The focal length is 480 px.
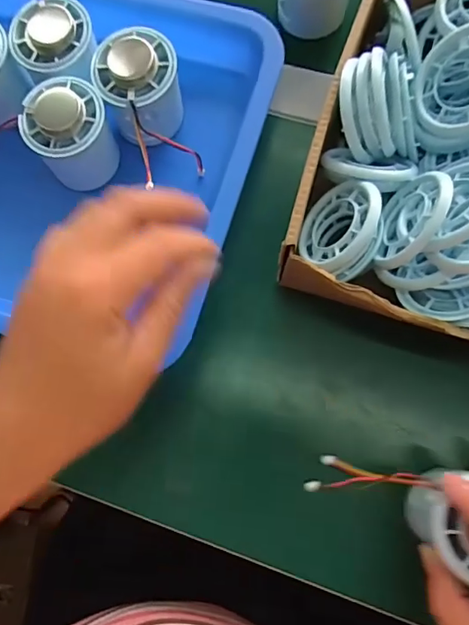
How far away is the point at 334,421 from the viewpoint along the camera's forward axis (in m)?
0.31

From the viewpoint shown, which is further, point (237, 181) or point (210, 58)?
point (210, 58)

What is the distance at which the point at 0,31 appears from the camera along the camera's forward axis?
32.0cm

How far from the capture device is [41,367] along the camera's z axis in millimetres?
194

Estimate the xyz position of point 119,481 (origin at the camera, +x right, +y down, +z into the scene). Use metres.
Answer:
(-0.074, 0.109, 0.295)

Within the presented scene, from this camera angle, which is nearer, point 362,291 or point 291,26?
point 362,291

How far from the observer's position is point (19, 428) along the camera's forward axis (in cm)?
19.7

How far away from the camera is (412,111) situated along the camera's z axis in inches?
11.42

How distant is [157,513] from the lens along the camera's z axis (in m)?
0.30

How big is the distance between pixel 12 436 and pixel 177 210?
13.0 centimetres

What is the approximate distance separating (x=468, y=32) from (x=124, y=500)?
13.09 inches

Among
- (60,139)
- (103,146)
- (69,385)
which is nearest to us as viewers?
(69,385)

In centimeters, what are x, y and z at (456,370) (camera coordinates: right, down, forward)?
(15.2, 4.1, 33.9)

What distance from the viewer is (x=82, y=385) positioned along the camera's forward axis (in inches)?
7.84

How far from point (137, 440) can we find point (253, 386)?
8.7cm

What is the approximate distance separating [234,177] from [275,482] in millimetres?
201

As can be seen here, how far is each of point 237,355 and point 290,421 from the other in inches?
2.25

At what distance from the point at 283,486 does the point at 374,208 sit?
0.18 meters

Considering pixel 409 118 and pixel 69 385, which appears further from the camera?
pixel 409 118

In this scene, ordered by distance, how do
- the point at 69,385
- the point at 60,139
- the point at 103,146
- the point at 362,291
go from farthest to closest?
the point at 103,146, the point at 60,139, the point at 362,291, the point at 69,385

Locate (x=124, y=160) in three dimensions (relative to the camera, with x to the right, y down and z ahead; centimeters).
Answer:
(-8.3, -11.2, 35.7)

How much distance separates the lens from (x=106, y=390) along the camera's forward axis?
0.673 feet

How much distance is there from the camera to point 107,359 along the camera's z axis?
0.659ft
